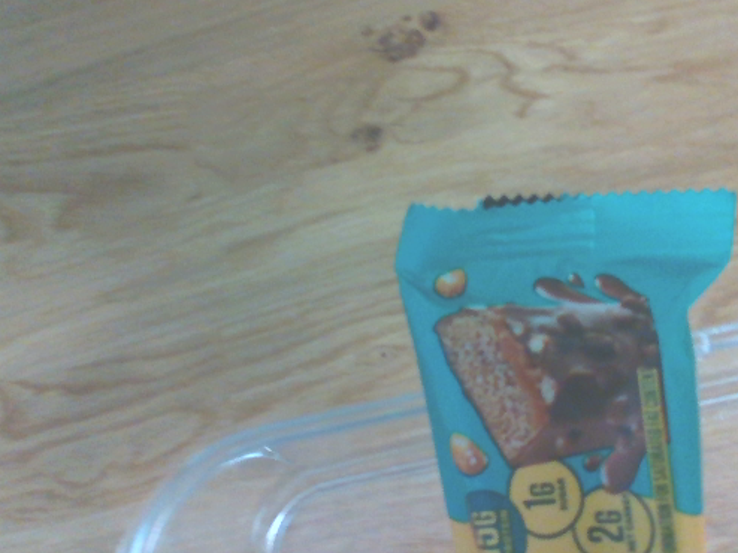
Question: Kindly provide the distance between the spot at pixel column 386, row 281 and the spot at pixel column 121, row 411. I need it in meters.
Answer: The spot at pixel column 386, row 281 and the spot at pixel column 121, row 411 are 0.102 m apart.

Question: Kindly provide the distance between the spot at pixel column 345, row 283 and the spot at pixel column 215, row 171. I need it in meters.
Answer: The spot at pixel column 345, row 283 and the spot at pixel column 215, row 171 are 0.064 m apart.

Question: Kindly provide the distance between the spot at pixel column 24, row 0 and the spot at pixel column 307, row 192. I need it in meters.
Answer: The spot at pixel column 24, row 0 and the spot at pixel column 307, row 192 are 0.138 m apart.

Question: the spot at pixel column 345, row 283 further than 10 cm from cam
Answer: Yes.

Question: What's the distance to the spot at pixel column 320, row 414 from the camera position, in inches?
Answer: The spot at pixel column 320, row 414 appears at a camera distance of 12.1 in.

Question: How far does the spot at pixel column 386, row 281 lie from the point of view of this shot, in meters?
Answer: Measured from the camera, the spot at pixel column 386, row 281 is 0.313 m away.

